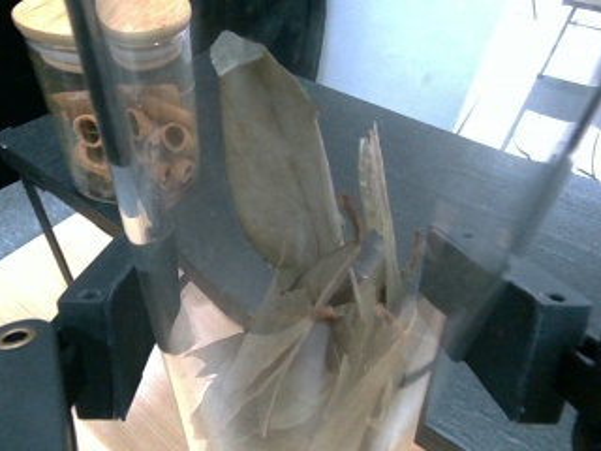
Q: Compared with the spot at 489,357, is the spot at 66,275 farther from the camera?
A: yes
Q: i need the depth for the spot at 98,168
Say it as you would aloud.
A: nineteen centimetres
Q: Find the depth of the spot at 521,361. Say it as you would aloud.
A: eight centimetres
Q: I need the depth offset of the spot at 4,170 relative to the spot at 566,228, please. Say it as you would aloud.
A: ninety-one centimetres
Q: Distance between the spot at 66,275 and the spot at 4,170 please
Say it as you would aloud.
A: one hundred ten centimetres
Q: Distance from the spot at 521,361 to the spot at 42,183? Say it as you would aloud.
A: twenty-four centimetres
